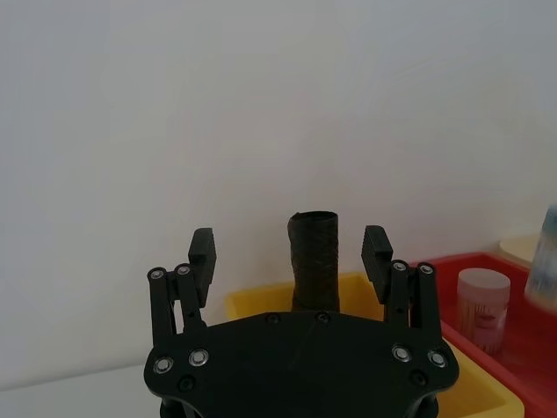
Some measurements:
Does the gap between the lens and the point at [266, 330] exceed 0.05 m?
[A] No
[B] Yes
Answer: B
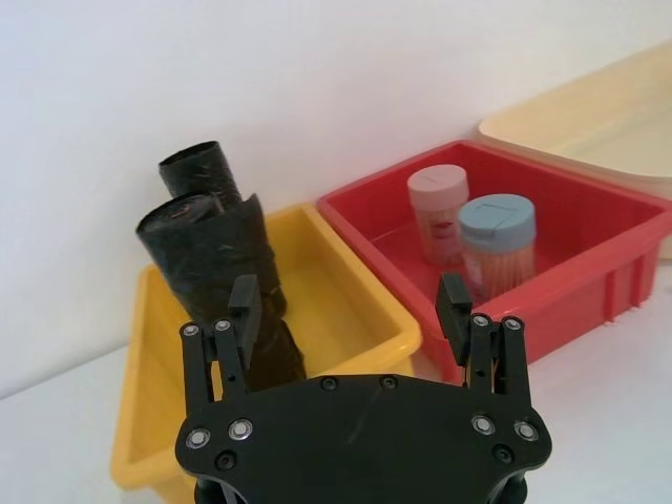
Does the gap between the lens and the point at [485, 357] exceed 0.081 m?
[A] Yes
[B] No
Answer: A
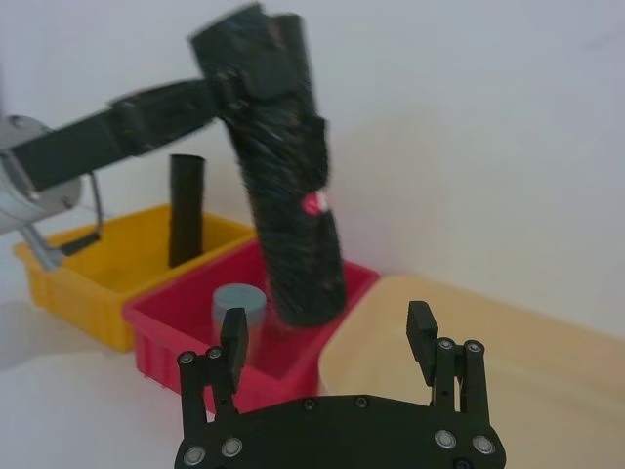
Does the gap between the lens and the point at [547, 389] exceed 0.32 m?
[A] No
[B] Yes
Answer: B
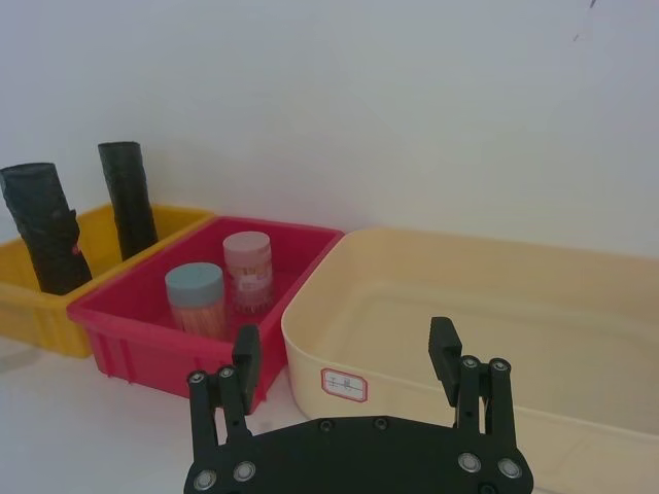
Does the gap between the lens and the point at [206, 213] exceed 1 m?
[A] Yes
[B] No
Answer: B
